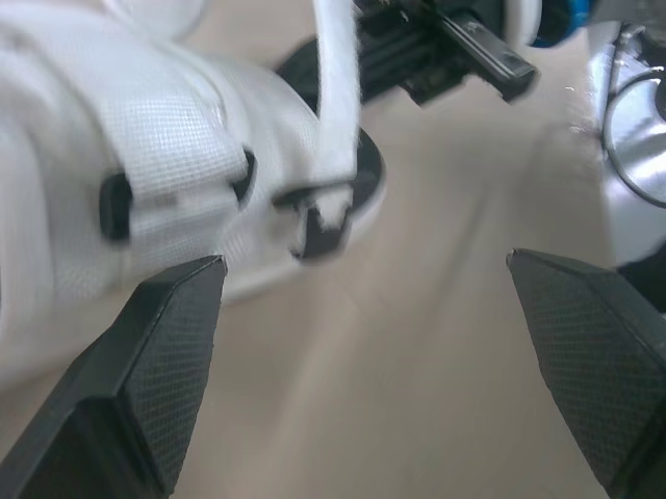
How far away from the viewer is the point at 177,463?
0.068 metres

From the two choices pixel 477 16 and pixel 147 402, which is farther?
pixel 477 16

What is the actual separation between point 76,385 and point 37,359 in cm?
4.5

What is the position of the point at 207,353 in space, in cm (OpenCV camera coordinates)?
(-2.6, 2.2, 8.4)

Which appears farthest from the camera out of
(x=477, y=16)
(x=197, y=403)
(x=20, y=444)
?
(x=477, y=16)

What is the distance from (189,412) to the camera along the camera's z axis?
0.074 m

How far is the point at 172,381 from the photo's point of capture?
0.068m

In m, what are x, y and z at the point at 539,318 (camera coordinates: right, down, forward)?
(0.044, 0.015, 0.088)

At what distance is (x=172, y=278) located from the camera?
76 millimetres

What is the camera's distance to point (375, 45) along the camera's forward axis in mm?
149

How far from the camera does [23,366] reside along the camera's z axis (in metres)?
0.094

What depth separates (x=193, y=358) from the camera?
0.248 ft

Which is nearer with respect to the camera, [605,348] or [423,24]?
[605,348]

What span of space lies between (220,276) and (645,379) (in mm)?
77

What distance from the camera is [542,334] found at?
0.284 ft

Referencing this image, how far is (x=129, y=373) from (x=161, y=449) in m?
0.015

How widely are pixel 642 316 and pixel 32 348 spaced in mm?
116

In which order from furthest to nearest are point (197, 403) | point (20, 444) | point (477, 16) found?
point (477, 16)
point (197, 403)
point (20, 444)

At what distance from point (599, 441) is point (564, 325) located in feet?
0.067

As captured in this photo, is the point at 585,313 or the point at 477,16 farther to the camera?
the point at 477,16

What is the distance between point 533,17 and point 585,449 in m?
0.157

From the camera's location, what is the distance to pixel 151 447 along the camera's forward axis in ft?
0.200

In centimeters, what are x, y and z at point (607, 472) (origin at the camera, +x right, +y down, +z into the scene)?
(4.4, 3.6, 6.6)
